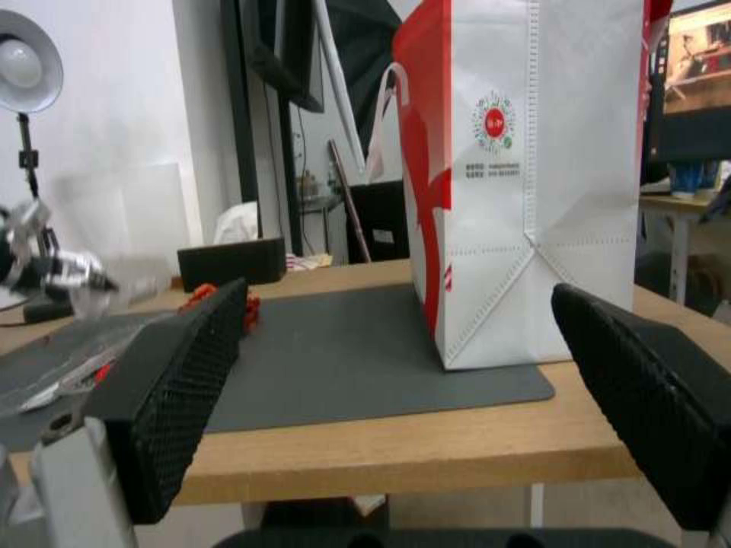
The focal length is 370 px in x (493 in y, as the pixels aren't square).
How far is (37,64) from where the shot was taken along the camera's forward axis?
642mm

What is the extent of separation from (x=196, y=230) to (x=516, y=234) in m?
0.822

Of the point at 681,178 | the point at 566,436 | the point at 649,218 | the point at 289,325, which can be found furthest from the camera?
the point at 649,218

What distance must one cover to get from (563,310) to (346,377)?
12.42 inches

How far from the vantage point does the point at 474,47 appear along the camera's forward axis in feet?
1.118

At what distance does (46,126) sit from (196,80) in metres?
0.385

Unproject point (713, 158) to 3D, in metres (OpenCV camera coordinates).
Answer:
(1.068, -0.262, 1.126)

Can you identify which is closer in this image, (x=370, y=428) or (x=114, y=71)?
(x=370, y=428)

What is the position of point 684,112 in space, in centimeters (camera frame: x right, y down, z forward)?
(100.6, -38.0, 115.7)

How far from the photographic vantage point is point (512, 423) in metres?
0.302

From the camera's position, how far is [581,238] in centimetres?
36.6

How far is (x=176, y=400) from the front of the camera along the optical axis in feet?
0.265

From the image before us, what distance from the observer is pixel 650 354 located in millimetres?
83

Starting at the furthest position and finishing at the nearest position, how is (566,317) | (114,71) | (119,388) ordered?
(114,71) → (566,317) → (119,388)

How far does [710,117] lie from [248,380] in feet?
4.740

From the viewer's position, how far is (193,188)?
0.932 m

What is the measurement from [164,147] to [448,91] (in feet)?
2.721

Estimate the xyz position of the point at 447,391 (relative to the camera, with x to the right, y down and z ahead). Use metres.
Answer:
(0.079, 0.087, 0.358)

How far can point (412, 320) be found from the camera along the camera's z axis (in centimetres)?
54.0

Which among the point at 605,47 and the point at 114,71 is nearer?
the point at 605,47

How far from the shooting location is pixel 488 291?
14.77 inches

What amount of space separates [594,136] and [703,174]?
1.284 metres
